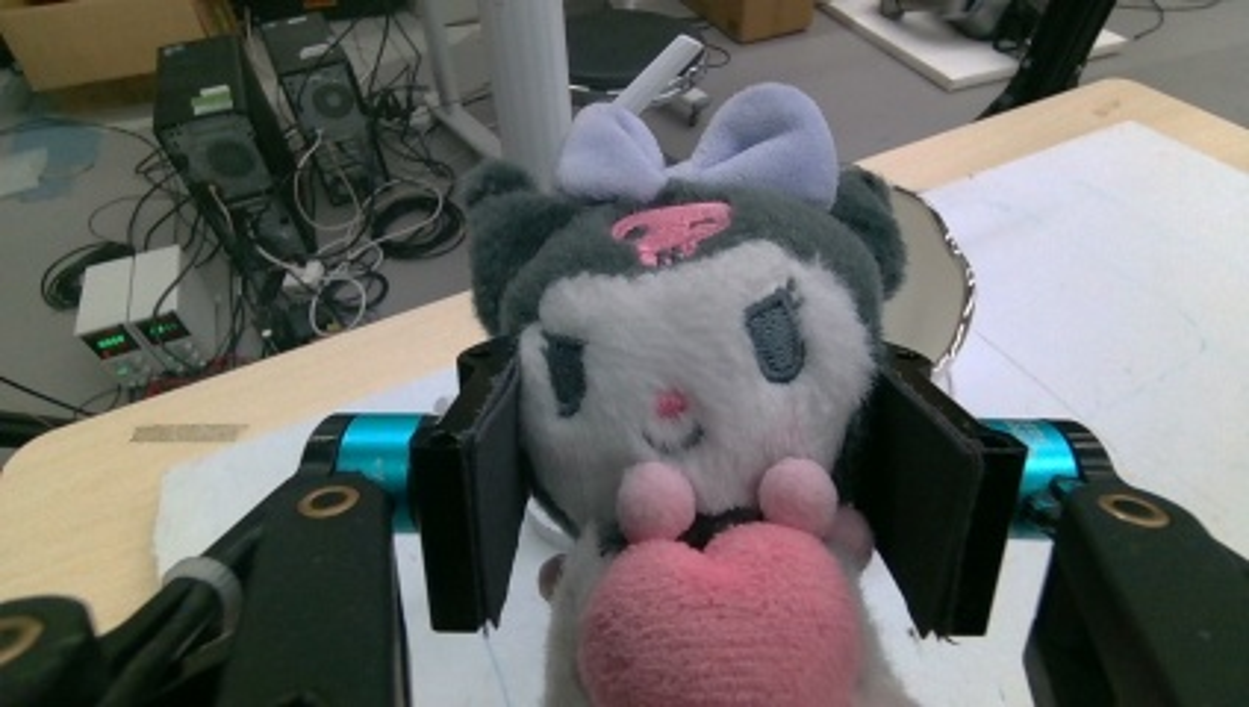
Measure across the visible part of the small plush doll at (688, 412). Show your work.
True size ≈ 4.8 cm
Endpoints: (523, 433), (868, 390)
Size in the image = √((868 − 523)² + (433 − 390)²) = 348 px
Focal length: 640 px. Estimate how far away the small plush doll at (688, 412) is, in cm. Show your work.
Depth = focal length × true size ÷ size in the image = 640 × 4.8 ÷ 348 = 8.8 cm
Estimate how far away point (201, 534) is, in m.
0.315
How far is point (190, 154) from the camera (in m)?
1.205
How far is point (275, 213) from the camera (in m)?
1.352
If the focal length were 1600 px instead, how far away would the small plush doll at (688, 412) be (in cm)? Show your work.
Depth = focal length × true size ÷ size in the image = 1600 × 4.8 ÷ 348 = 22.1 cm
